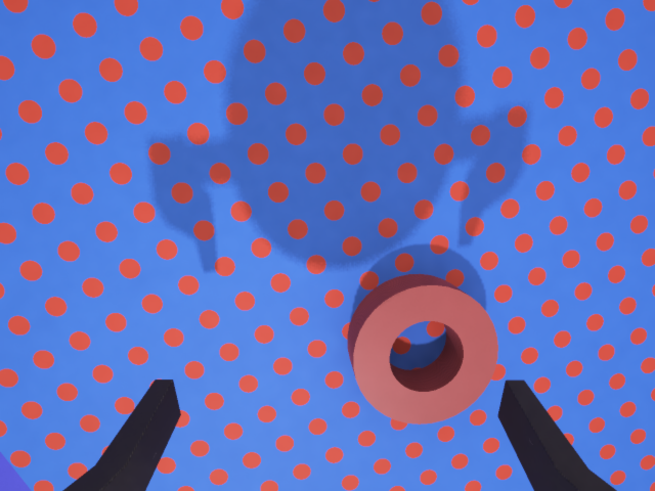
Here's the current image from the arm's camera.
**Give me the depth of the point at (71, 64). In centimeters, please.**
About 15 cm

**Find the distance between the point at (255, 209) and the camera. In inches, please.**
About 6 in

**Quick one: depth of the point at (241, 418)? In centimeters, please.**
About 18 cm

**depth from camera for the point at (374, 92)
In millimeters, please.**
About 158 mm

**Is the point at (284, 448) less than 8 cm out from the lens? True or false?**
False

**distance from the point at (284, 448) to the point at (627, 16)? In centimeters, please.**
About 25 cm

